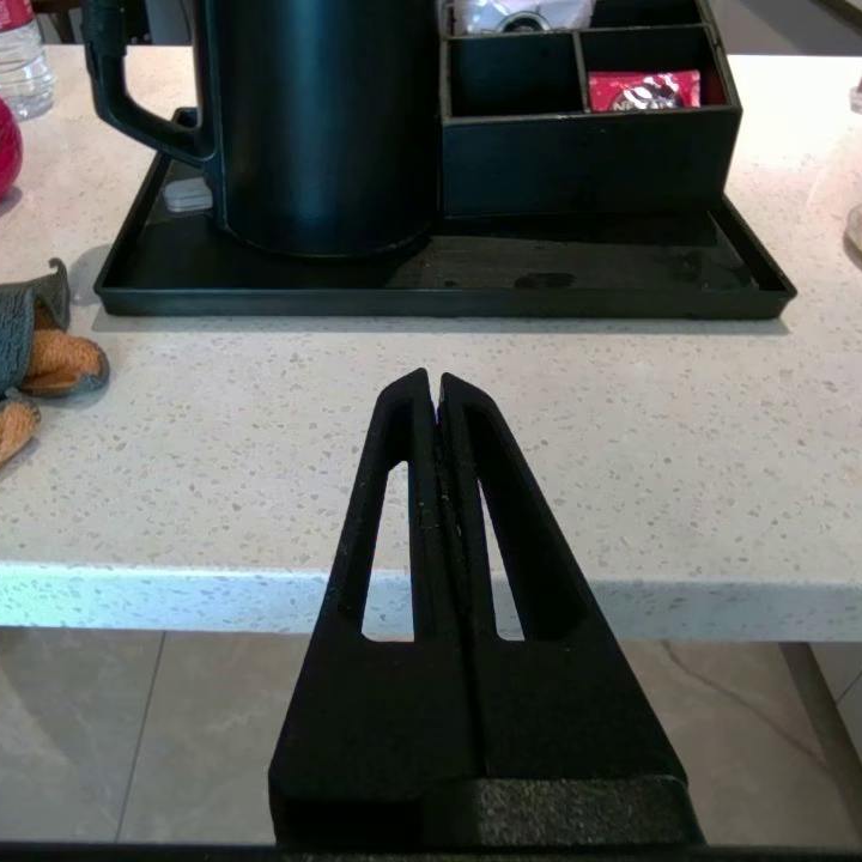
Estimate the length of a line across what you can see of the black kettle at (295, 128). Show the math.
True span ≈ 17.2 cm
Edges: (117, 128), (438, 128)
Apparent span = 438 − 117 = 321 px
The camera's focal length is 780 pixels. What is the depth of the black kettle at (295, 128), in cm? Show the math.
Depth = focal length × true span ÷ apparent span = 780 × 17.2 ÷ 321 = 41.8 cm
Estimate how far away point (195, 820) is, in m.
1.065
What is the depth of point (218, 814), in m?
1.073
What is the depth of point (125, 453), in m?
0.338
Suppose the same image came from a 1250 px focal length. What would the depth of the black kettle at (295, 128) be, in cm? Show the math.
Depth = focal length × true span ÷ apparent span = 1250 × 17.2 ÷ 321 = 67.0 cm
